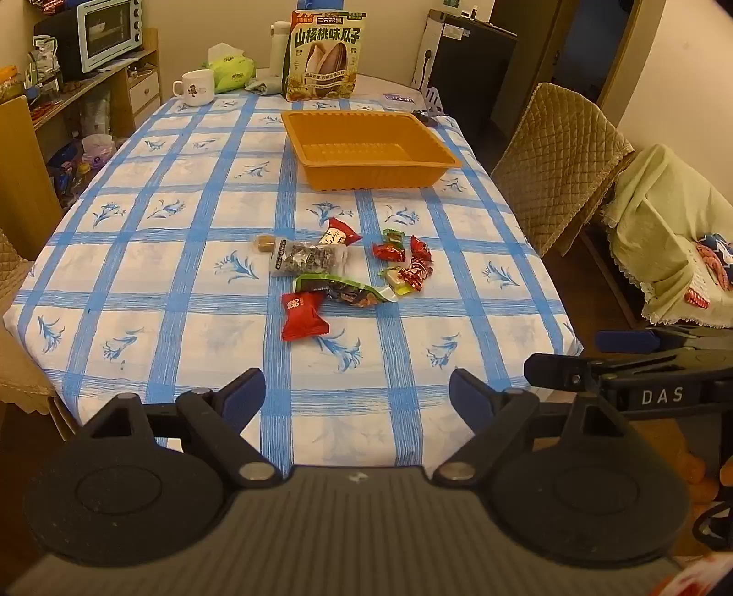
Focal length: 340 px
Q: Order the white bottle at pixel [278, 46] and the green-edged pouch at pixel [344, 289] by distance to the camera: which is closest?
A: It's the green-edged pouch.
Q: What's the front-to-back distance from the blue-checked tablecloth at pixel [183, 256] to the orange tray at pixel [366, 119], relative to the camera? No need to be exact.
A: Around 22 cm, I think.
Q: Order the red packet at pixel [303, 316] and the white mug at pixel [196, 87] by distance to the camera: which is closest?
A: The closer one is the red packet.
